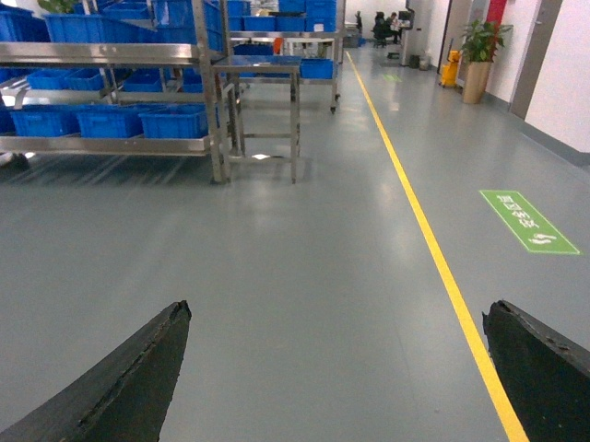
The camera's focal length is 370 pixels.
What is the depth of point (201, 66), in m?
2.213
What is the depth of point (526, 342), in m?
0.086
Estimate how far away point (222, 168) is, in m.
2.624
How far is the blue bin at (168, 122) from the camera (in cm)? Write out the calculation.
Real size ≈ 40.3 cm
Endpoints: (142, 122), (206, 122)
Size in pixels = 206 - 142 = 64 px
Depth = focal length * real size / size in pixels = 370 * 40.3 / 64 = 233.0 cm
